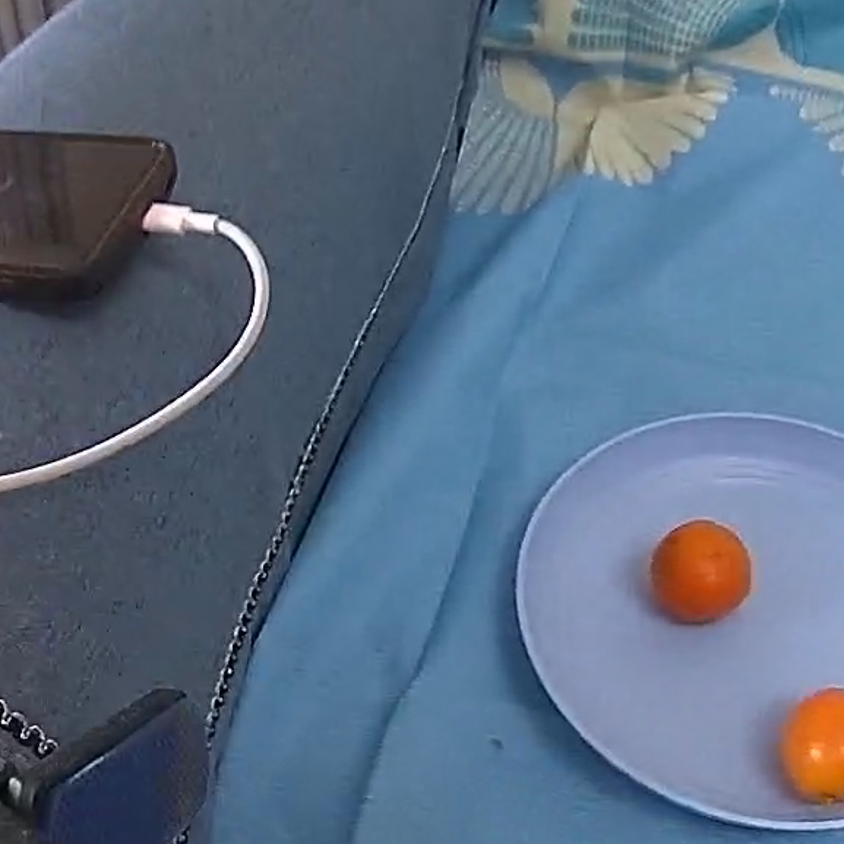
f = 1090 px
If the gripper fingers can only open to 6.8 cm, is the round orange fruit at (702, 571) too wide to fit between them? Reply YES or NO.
NO

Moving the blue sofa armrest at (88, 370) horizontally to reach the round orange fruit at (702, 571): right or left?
right

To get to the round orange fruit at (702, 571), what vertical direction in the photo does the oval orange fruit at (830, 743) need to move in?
up

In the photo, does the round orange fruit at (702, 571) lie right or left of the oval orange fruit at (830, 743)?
left

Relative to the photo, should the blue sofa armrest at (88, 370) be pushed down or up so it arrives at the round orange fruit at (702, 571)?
down

